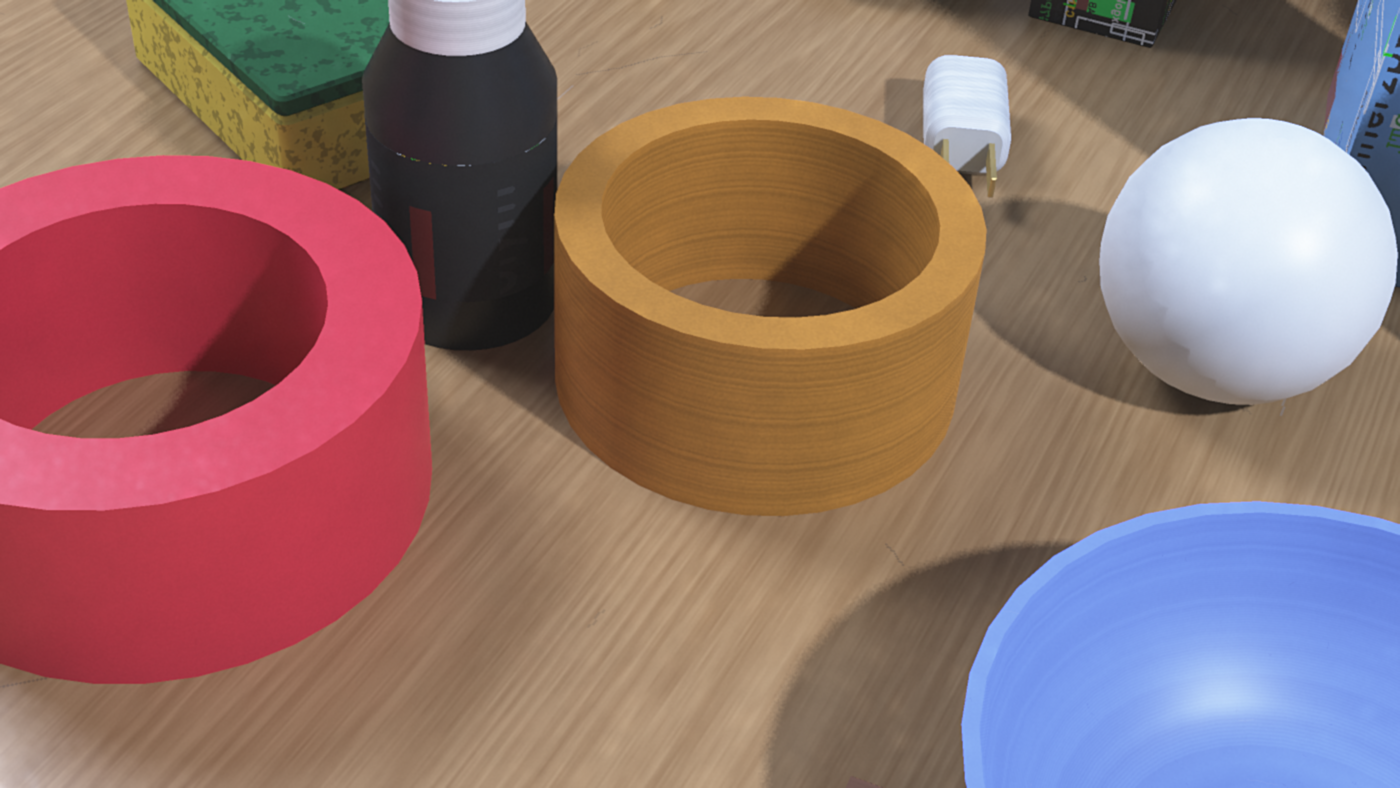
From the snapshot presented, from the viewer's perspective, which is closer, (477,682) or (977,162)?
(477,682)

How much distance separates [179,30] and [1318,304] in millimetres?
304

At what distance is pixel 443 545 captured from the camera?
384mm

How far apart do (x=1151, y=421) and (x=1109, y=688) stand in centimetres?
10.1

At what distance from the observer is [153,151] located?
0.490m

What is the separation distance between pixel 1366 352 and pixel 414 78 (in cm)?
24.5

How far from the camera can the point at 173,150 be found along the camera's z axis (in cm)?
49.1

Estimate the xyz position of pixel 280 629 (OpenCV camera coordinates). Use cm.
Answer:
(-8.3, 4.7, 35.6)

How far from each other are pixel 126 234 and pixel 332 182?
0.291 ft

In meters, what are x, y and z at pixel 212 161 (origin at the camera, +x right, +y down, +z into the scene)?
(-0.110, -0.052, 0.404)

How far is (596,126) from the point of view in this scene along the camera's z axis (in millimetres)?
511

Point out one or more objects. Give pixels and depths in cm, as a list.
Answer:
- ball [1248, 261]: 38.8 cm

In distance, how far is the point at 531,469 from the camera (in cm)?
40.3

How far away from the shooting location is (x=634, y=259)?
1.435 ft

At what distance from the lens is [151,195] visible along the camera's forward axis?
1.288ft

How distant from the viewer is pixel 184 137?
0.496 meters

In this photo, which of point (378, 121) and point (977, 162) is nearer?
point (378, 121)

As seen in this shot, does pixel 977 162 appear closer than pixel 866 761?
No
